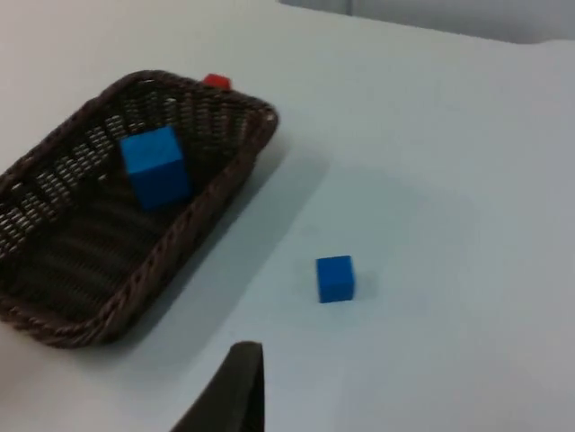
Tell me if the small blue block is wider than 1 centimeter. yep
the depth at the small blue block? about 44.0 centimeters
